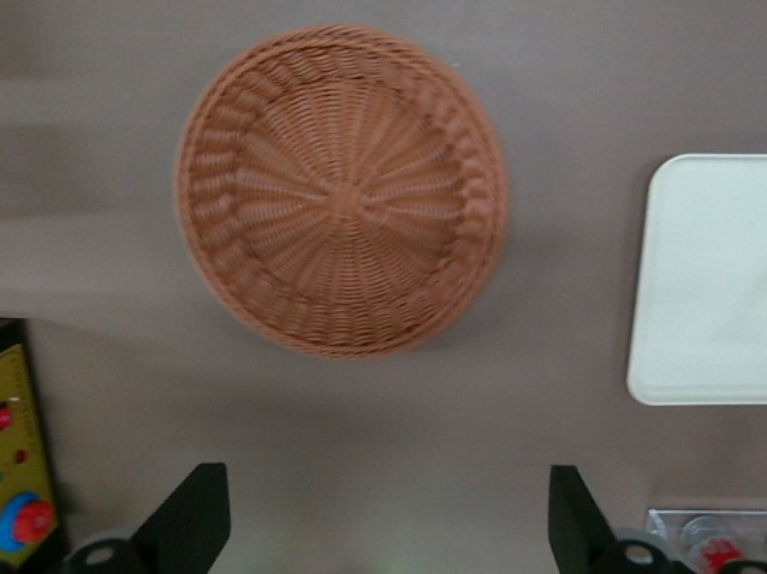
horizontal and vertical end effector correction for the basket at [343, 188] ... Left 72 mm / up 94 mm.
tool tip to the basket at [343, 188] along axis ... 376 mm.
